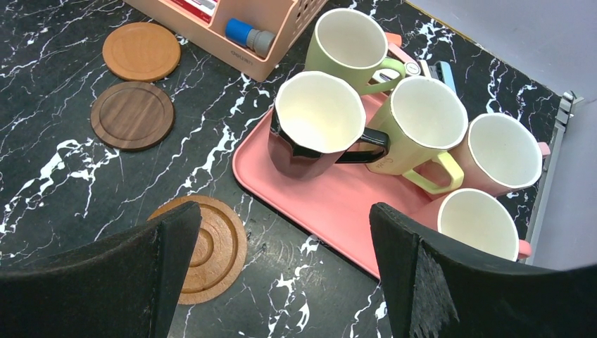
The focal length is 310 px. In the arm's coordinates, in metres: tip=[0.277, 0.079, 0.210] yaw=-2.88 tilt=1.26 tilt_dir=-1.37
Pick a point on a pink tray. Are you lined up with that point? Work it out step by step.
Pink tray: at (326, 203)
Going straight down, the gripper lands at: (258, 256)
Error right in the picture ≈ 0.077 m
Error up in the picture ≈ 0.060 m
Picture right, in the arm's axes = (cos(yaw), sin(yaw)) = (cos(-2.88), sin(-2.88)) = (-0.966, -0.259)
Picture up, in the arm's axes = (-sin(yaw), cos(yaw)) = (0.259, -0.966)
Move = error right · picture right + error up · picture up = 0.077 · (-0.966, -0.259) + 0.060 · (0.259, -0.966) = (-0.059, -0.078) m
Goal = tip + move = (0.277, 0.079) + (-0.059, -0.078) = (0.218, 0.001) m
Distance to move = √((-0.059)² + (-0.078)²) = 0.098 m
Lined up (within 0.02 m)? 0.098 ≥ 0.02, so no
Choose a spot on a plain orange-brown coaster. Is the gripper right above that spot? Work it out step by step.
Plain orange-brown coaster: at (141, 47)
Going straight down, the gripper lands at: (258, 256)
Error right in the picture ≈ -0.157 m
Error up in the picture ≈ 0.252 m
Picture right, in the arm's axes = (cos(yaw), sin(yaw)) = (cos(-2.88), sin(-2.88)) = (-0.966, -0.259)
Picture up, in the arm's axes = (-sin(yaw), cos(yaw)) = (0.259, -0.966)
Move = error right · picture right + error up · picture up = -0.157 · (-0.966, -0.259) + 0.252 · (0.259, -0.966) = (0.217, -0.203) m
Goal = tip + move = (0.277, 0.079) + (0.217, -0.203) = (0.494, -0.124) m
Distance to move = √(0.217² + (-0.203)²) = 0.297 m
Lined up (within 0.02 m)? 0.297 ≥ 0.02, so no
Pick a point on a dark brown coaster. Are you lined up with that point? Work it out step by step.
Dark brown coaster: at (133, 108)
Going straight down, the gripper lands at: (258, 256)
Error right in the picture ≈ -0.152 m
Error up in the picture ≈ 0.164 m
Picture right, in the arm's axes = (cos(yaw), sin(yaw)) = (cos(-2.88), sin(-2.88)) = (-0.966, -0.259)
Picture up, in the arm's axes = (-sin(yaw), cos(yaw)) = (0.259, -0.966)
Move = error right · picture right + error up · picture up = -0.152 · (-0.966, -0.259) + 0.164 · (0.259, -0.966) = (0.189, -0.119) m
Goal = tip + move = (0.277, 0.079) + (0.189, -0.119) = (0.466, -0.040) m
Distance to move = √(0.189² + (-0.119)²) = 0.223 m
Lined up (within 0.02 m)? 0.223 ≥ 0.02, so no
